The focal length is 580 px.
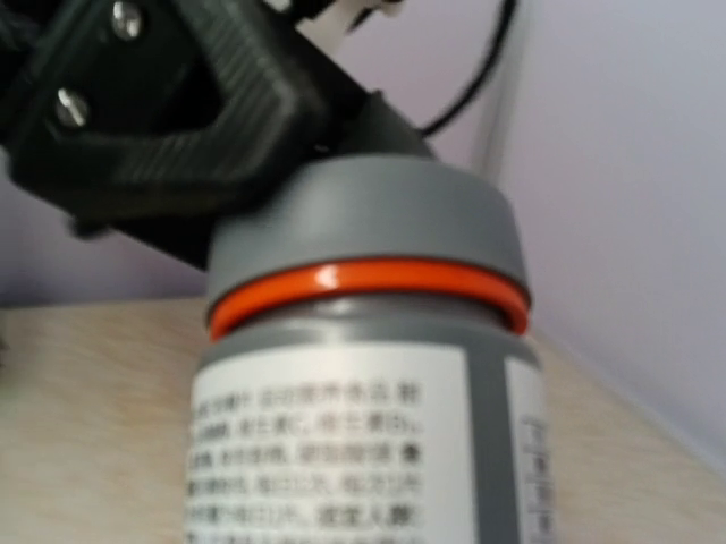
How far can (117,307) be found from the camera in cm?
69.9

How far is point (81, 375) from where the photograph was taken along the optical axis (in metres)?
0.563

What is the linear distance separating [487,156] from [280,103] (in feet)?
2.985

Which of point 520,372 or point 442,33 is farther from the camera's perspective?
point 442,33

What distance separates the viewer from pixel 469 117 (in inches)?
35.92

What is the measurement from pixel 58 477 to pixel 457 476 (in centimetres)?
47.9

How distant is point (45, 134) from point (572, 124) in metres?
0.803

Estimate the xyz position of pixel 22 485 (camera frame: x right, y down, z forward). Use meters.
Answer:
(-0.273, 0.173, 0.415)

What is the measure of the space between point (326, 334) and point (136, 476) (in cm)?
46.3

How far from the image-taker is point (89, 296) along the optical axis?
737 millimetres

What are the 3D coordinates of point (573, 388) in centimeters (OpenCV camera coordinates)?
(27.7, 14.8, 70.8)

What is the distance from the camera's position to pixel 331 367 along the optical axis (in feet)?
0.201

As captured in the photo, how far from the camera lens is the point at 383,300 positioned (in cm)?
6.7

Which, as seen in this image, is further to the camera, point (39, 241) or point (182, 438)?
point (39, 241)

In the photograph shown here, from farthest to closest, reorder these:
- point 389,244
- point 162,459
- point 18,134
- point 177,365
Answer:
point 177,365 > point 162,459 > point 18,134 > point 389,244

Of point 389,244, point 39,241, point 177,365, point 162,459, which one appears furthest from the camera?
point 39,241

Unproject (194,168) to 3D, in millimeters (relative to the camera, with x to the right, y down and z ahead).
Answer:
(-24, -15, 82)

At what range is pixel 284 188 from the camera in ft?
0.246

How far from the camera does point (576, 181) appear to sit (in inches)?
31.25

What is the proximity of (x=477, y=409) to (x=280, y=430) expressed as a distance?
0.86 inches

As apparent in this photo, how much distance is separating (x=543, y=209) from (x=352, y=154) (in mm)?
761

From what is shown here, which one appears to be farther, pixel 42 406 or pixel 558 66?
pixel 558 66

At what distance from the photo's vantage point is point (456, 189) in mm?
75
